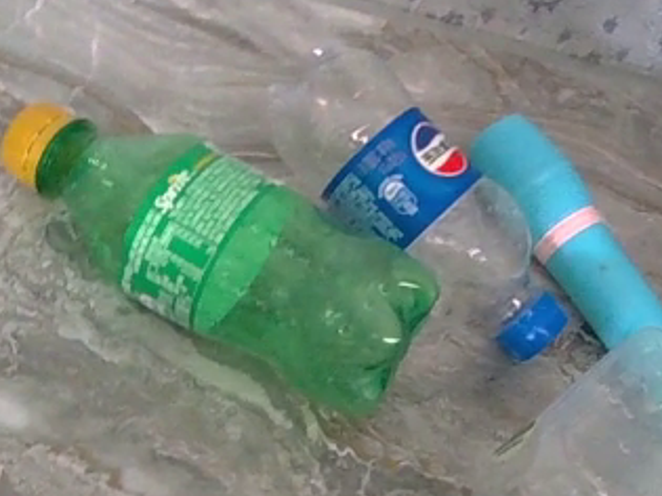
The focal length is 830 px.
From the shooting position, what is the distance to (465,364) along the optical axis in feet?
1.153

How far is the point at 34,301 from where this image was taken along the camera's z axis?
0.301 m

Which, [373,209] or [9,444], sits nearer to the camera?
[9,444]

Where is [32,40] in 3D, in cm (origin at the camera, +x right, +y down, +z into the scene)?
(-12.6, -8.8, 37.7)

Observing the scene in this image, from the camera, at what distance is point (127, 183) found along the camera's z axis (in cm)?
28.8

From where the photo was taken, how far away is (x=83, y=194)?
30.1 centimetres

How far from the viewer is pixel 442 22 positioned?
534mm

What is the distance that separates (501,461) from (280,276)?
0.107m

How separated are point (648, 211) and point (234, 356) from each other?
0.918ft

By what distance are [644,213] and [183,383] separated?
297 mm

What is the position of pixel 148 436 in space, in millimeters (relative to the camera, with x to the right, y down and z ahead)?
(-61, 63, 284)

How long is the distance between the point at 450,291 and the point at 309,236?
0.296 feet

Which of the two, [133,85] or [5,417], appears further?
[133,85]

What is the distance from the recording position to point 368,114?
33.5cm

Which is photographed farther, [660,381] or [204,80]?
[204,80]

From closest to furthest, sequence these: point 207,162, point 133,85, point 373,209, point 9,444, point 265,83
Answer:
1. point 9,444
2. point 207,162
3. point 373,209
4. point 133,85
5. point 265,83

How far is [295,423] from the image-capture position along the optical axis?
0.306 m

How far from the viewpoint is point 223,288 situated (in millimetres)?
277

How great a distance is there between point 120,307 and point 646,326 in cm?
20.7

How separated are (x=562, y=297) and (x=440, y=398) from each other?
0.099m

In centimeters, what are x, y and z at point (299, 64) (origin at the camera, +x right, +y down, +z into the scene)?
(-1.5, -9.4, 43.4)

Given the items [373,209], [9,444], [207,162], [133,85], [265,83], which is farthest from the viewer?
[265,83]

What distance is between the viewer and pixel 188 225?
27.7 centimetres
